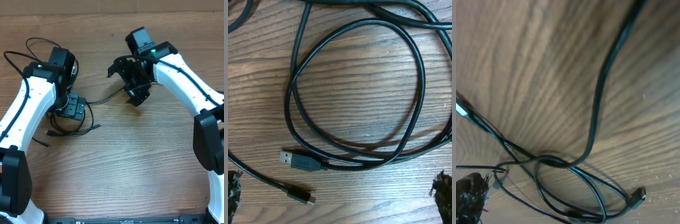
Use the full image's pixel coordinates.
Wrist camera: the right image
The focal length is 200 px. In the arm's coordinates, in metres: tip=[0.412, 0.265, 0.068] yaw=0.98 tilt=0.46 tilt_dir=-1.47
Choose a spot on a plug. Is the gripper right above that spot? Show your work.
Plug: pixel (636, 198)
Going straight down, the gripper lands at: (624, 96)
Offset right in the image ≈ 0.030 m
Offset up in the image ≈ -0.121 m
Image right, in the arm's axes = (cos(yaw), sin(yaw)) = (cos(0.98), sin(0.98)) = (0.557, 0.830)
Image up, in the arm's axes = (-sin(yaw), cos(yaw)) = (-0.830, 0.557)
Move = offset right × image right + offset up × image up = 0.030 × (0.557, 0.830) + (-0.121) × (-0.830, 0.557) = (0.117, -0.042) m
Goal = tip + move = (0.412, 0.265) + (0.117, -0.042) = (0.529, 0.223) m
Length of the move = √(0.117² + (-0.042)²) = 0.124 m
Lined up (within 0.02 m)? 0.124 ≥ 0.02, so no
